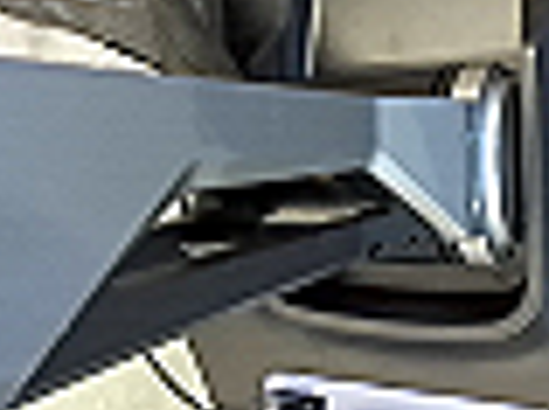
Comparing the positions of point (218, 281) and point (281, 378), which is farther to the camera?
point (281, 378)

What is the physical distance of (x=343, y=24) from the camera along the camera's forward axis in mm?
496

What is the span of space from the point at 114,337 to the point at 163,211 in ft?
0.118

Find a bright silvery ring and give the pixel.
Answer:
[496, 170]

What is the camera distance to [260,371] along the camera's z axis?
51.1 cm

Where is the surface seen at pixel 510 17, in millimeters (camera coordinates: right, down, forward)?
(161, -129, 405)

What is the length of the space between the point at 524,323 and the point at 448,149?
11.4cm

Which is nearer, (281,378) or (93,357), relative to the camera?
(93,357)

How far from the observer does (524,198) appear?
0.341 metres

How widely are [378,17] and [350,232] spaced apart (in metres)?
0.249

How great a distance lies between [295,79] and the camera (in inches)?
19.56

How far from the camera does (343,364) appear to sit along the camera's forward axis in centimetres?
46.2

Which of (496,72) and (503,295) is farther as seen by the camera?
(503,295)

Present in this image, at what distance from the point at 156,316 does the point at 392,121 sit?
0.461 ft

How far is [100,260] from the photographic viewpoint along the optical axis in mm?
160

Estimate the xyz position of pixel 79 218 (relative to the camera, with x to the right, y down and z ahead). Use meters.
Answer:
(-0.044, 0.003, 0.156)

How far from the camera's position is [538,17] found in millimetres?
351

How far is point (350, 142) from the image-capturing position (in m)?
0.259
